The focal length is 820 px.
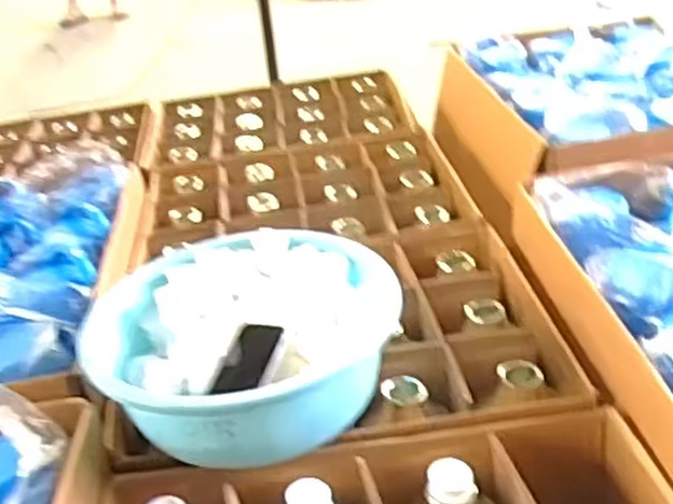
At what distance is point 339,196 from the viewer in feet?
5.040

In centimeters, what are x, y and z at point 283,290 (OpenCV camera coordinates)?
(-6.9, 4.9, 105.9)

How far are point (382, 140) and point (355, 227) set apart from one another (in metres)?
0.359

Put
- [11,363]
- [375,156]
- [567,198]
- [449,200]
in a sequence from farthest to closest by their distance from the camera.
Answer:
1. [375,156]
2. [449,200]
3. [567,198]
4. [11,363]

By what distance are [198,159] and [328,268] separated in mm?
833

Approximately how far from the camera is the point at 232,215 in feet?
5.017

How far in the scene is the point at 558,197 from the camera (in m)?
1.198

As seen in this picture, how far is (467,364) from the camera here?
1.046 m

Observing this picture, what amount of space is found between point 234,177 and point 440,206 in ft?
1.570

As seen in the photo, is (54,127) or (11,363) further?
(54,127)

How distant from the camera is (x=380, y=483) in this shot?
3.002 feet

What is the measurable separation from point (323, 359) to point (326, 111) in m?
1.136

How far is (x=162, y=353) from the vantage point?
3.336ft

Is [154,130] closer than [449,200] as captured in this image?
No

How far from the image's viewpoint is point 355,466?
91.5cm

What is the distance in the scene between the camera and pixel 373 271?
1.029 meters

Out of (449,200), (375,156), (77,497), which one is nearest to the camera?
(77,497)

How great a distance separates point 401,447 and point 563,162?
69.5cm

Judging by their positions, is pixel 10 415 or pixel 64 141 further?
pixel 64 141

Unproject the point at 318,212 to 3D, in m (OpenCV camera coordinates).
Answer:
(-0.032, -0.072, 1.497)

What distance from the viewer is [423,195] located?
4.873 feet

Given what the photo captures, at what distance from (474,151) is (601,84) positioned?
0.283 m

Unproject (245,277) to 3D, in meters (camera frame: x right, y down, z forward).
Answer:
(-0.120, 0.033, 1.083)
